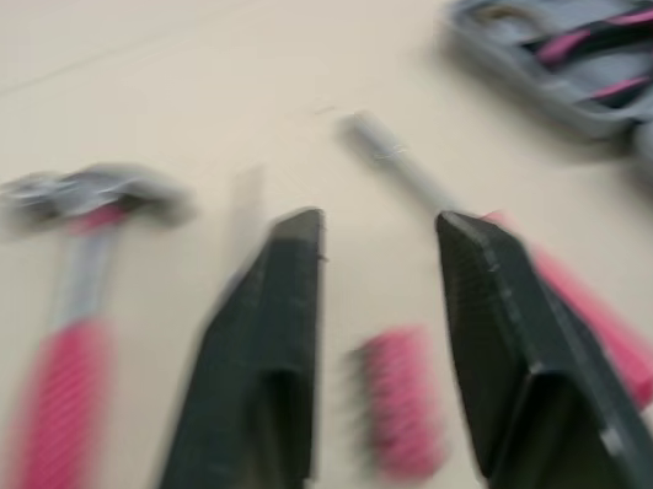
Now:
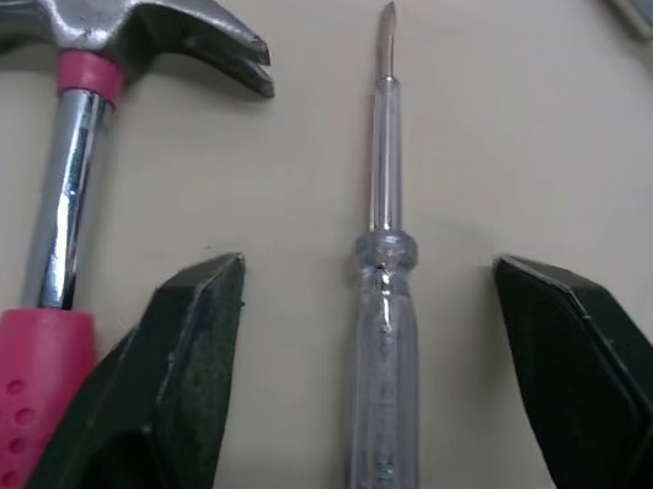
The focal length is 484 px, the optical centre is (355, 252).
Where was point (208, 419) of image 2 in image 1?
on the gripper
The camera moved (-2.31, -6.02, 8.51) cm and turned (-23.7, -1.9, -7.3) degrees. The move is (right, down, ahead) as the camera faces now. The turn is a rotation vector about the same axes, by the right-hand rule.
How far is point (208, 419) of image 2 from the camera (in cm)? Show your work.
Match in image 1: it moves with the camera, so can't triangulate
Depth ≈ 7.1 cm
